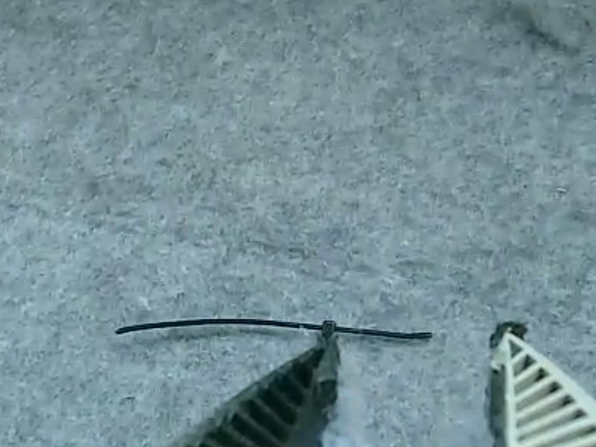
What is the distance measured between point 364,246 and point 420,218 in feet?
0.07

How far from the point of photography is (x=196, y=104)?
28.4 centimetres

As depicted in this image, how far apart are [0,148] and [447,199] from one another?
189mm

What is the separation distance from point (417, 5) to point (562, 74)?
0.07m

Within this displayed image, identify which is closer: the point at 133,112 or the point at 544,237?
the point at 544,237

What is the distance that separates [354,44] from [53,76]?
0.13 meters

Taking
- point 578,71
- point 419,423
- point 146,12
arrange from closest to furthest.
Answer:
1. point 419,423
2. point 578,71
3. point 146,12

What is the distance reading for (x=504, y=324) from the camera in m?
0.21

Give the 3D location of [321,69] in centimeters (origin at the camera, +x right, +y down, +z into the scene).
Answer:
(1.0, -6.1, 27.5)

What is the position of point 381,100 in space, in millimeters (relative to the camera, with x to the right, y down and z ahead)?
(32, -47, 262)

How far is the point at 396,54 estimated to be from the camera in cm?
26.9

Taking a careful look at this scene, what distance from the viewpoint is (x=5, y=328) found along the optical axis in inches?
10.36

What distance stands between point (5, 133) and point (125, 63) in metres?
0.06

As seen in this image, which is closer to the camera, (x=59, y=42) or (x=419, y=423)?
(x=419, y=423)

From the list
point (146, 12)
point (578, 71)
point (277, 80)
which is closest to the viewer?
point (578, 71)

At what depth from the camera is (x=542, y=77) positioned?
0.25m

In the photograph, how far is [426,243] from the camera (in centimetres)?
23.3

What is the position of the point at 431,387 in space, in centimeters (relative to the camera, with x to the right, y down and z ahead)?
(4.2, 5.2, 21.2)

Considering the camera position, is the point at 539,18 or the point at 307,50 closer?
the point at 539,18

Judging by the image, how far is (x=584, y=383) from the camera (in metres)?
0.20

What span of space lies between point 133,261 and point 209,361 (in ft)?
0.17

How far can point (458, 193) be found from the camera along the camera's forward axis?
23.8cm

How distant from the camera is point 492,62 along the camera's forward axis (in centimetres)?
25.6
